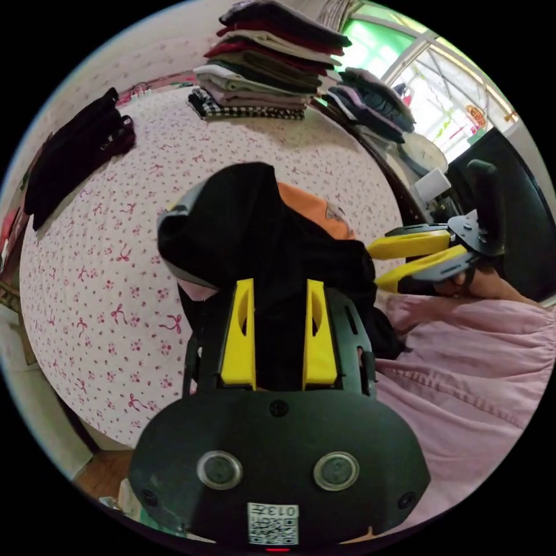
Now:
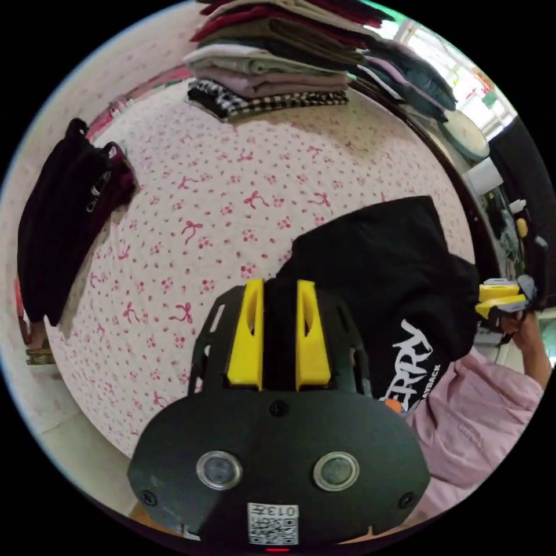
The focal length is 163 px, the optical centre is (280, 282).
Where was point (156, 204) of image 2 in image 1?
[142, 156]
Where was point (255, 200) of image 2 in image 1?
[199, 160]
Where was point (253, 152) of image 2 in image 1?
[212, 138]
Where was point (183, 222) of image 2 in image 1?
[153, 166]
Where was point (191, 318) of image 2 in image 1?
[132, 211]
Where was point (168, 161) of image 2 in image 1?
[159, 135]
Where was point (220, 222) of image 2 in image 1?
[173, 167]
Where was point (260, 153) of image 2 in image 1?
[215, 139]
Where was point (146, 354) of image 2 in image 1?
[92, 235]
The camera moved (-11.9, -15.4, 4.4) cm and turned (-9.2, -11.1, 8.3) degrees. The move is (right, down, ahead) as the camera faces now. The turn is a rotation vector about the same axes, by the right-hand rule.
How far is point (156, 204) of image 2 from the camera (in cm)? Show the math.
Match in image 1: (142, 156)
Lens distortion: too large to triangulate
Estimated depth ≈ 18.1 cm
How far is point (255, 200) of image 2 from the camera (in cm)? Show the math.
Match in image 1: (199, 160)
Lens distortion: too large to triangulate
Estimated depth ≈ 19.3 cm
